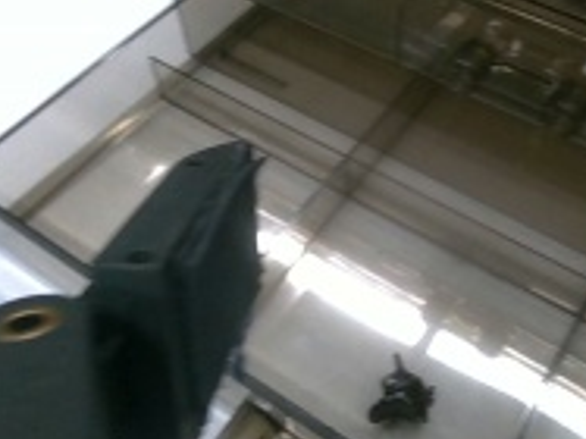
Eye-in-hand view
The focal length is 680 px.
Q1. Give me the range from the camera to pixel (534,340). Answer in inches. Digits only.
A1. 6.6

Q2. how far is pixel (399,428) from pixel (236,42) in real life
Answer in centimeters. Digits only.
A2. 14.3

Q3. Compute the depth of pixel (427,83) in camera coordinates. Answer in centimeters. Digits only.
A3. 21.9

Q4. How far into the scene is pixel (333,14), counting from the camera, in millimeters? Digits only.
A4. 181

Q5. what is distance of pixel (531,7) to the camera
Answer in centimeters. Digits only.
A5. 13.7

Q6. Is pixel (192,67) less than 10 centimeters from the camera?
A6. No.

